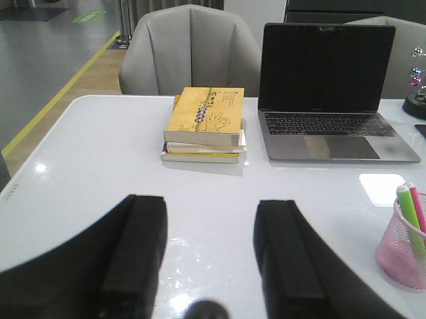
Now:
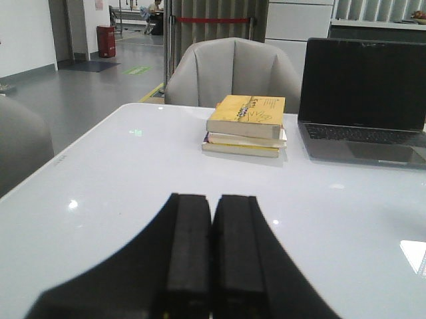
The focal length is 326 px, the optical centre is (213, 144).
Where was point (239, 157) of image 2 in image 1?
[199, 166]
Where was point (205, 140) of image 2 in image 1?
[164, 149]
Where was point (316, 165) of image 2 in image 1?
[275, 169]
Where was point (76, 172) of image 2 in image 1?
[30, 206]
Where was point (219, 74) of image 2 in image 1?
[177, 49]
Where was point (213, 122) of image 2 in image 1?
[171, 133]
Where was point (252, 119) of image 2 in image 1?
[210, 127]
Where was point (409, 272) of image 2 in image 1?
hidden
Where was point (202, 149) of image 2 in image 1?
[161, 159]
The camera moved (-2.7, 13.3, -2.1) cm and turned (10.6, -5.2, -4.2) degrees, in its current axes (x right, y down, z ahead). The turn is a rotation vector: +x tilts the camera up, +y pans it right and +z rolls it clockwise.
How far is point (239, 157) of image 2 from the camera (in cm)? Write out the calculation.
Same point in image 1: (199, 166)
Lens distortion: small
Corrected for the turn = (199, 166) rotated by (-10.6, 5.2, 4.2) degrees = (225, 228)
Disparity in y = 228 - 157 = 71 px
Pixels from centre = 228 - 144 = 84 px
Depth = (focal length * move down - pixels from centre * move ahead) / disparity = (326 * 13.3 - 84 * (-2.1)) / 71 = (4335.8 - (-176.4)) / 71 = 4512.2 / 71 = 63.6 cm
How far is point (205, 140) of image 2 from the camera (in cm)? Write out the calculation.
Same point in image 1: (164, 149)
Lens distortion: small
Corrected for the turn = (164, 149) rotated by (-10.6, 5.2, 4.2) degrees = (191, 207)
Disparity in y = 207 - 140 = 67 px
Pixels from centre = 207 - 144 = 63 px
Depth = (focal length * move down - pixels from centre * move ahead) / disparity = (326 * 13.3 - 63 * (-2.1)) / 67 = (4335.8 - (-132.3)) / 67 = 4468.1 / 67 = 66.7 cm
